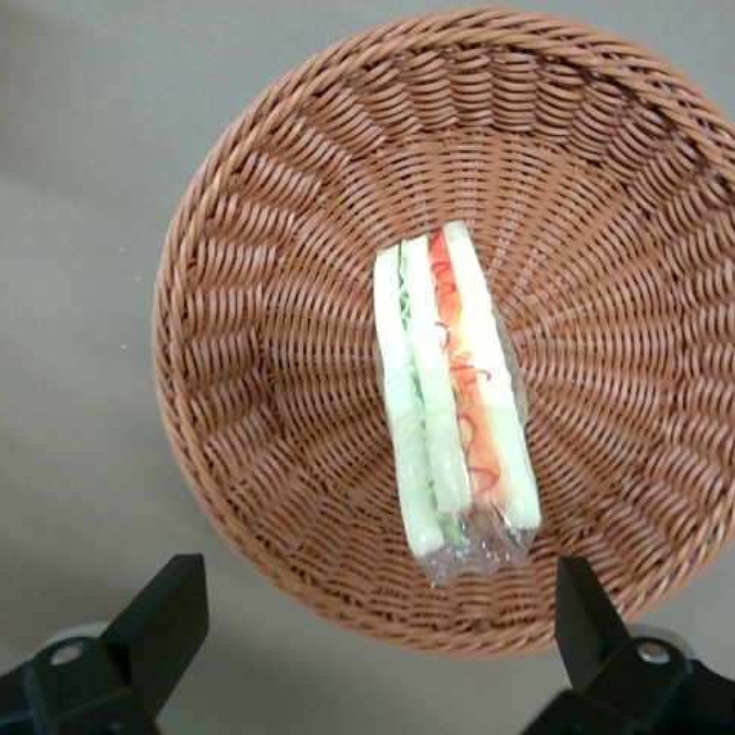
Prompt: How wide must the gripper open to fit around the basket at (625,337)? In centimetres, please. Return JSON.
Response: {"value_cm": 29.0}

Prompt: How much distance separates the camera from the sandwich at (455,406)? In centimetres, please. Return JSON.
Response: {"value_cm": 22.0}

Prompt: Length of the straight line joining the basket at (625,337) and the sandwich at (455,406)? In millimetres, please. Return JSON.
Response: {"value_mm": 120}

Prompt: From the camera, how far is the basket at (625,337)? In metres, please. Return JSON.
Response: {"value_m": 0.296}

